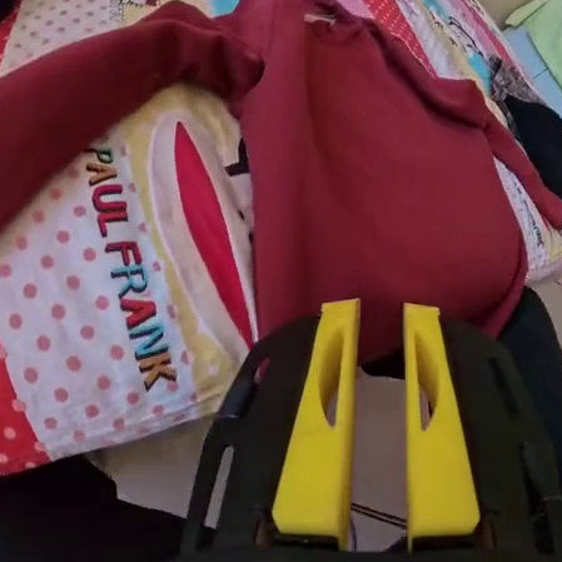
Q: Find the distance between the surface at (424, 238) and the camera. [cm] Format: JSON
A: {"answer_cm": 34.8}
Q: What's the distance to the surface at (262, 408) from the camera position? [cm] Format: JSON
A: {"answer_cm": 8.5}
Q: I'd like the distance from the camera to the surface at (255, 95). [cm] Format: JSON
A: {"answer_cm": 28.6}
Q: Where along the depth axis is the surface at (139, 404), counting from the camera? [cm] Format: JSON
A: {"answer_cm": 21.7}
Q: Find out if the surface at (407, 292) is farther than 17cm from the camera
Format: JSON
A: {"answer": true}
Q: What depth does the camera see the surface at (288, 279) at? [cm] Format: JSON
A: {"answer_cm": 25.8}
